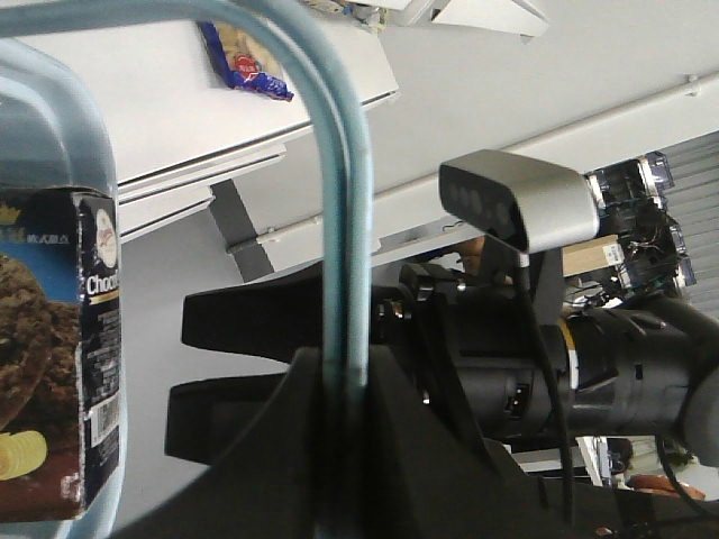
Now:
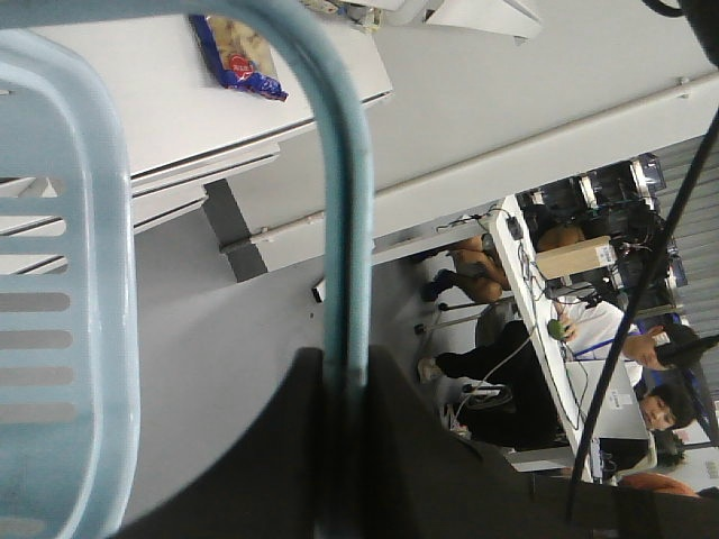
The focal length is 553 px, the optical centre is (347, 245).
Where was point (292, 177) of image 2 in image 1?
[298, 177]
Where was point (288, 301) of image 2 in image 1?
hidden
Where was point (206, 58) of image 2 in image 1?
[212, 59]
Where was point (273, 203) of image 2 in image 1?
[279, 203]
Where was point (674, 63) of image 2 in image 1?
[683, 61]
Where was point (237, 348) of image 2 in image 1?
hidden
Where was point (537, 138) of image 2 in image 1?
[544, 137]
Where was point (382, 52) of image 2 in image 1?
[388, 51]
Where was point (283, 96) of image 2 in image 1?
[289, 96]
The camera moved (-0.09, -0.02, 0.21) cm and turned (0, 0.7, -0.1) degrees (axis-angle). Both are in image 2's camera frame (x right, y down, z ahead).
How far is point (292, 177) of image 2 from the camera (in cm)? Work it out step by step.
In image 1: (298, 177)
Lens distortion: small
Without the rotation = (298, 177) rotated by (0, -0.7, 0.1) degrees = (291, 177)
Parallax in x = 291 - 292 = -1 px, too small to triangulate
Depth by eye ≈ 176.4 cm
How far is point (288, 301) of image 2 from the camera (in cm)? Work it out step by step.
In image 1: hidden, so can't triangulate
Depth by eye ≈ 231.5 cm
